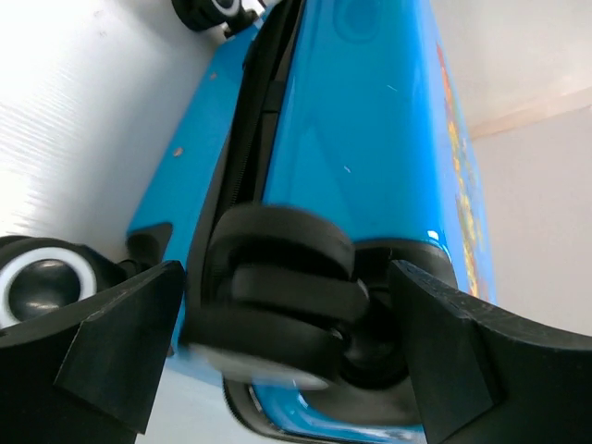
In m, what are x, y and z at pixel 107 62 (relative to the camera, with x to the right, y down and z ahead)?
(-0.151, -0.130, 0.283)

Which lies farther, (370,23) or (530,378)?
(370,23)

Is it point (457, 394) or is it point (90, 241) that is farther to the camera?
point (90, 241)

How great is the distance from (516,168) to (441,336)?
0.88 m

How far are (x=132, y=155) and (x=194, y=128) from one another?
57 millimetres

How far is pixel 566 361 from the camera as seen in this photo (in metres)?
0.05

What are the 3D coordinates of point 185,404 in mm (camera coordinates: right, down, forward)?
(-93, 146, 296)

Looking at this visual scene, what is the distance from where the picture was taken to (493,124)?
0.87 meters

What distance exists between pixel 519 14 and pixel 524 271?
492 mm

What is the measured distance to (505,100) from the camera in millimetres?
797

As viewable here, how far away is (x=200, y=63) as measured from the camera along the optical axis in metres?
0.38

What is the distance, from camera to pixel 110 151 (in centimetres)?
27.4

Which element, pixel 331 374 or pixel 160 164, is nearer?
pixel 331 374

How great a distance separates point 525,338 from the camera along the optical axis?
0.07m

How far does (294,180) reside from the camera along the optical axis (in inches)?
7.35

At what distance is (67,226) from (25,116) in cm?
7.3

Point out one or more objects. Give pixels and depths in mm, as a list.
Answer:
- black wheel (278, 296): 123 mm

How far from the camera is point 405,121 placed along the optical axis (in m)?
0.19
